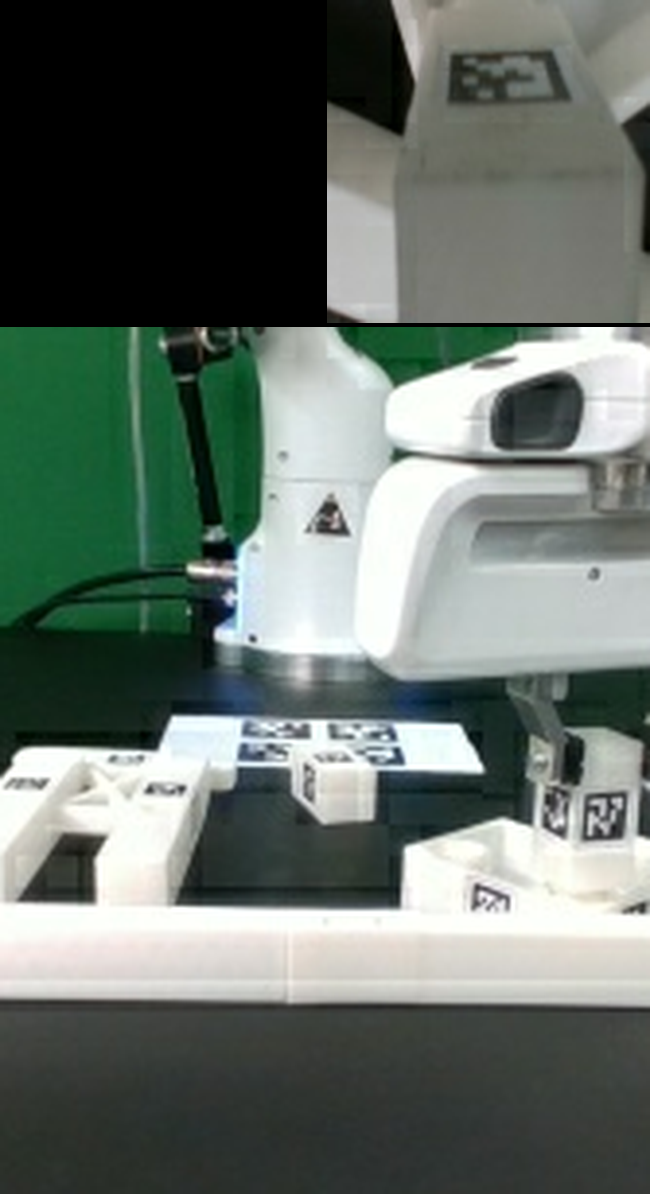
The estimated depth of point (567, 250) from the camera is 0.062 m.
From the look of it, point (454, 292) is 0.062 m from the camera.
Point (467, 285) appears at a camera distance of 0.062 m.
